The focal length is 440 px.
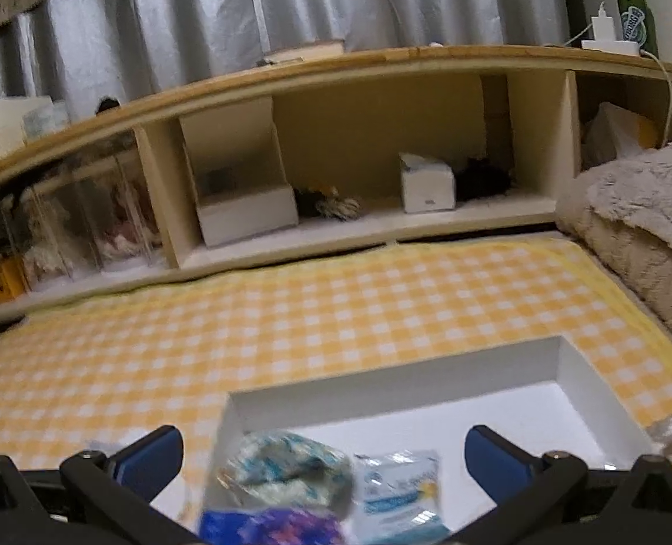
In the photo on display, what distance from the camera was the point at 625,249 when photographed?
49.0 centimetres

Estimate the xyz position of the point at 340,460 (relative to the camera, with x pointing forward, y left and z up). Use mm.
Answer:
(291, -4, -133)

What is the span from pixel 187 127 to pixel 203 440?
1.727 ft

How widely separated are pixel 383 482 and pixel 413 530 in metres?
0.06

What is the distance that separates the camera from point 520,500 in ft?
0.21

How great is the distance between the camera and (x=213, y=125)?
0.71 metres

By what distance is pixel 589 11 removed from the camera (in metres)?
0.88

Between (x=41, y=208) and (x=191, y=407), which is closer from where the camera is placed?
(x=191, y=407)

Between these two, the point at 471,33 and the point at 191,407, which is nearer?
the point at 191,407

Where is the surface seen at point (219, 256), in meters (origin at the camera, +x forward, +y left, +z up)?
(0.720, 0.196, 0.029)

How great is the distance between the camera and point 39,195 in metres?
0.69

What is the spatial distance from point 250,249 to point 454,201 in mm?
363

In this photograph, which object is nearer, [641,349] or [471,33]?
[641,349]

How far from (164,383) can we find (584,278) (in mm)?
558

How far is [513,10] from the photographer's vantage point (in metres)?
0.83

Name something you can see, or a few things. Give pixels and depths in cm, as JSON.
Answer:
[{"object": "tissue box", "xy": [427, 184], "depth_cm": 74.1}, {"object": "white box", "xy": [248, 213], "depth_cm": 76.4}, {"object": "green bottle", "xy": [633, 10], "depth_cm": 65.0}]

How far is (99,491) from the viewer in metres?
0.06

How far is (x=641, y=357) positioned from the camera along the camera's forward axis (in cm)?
38.2
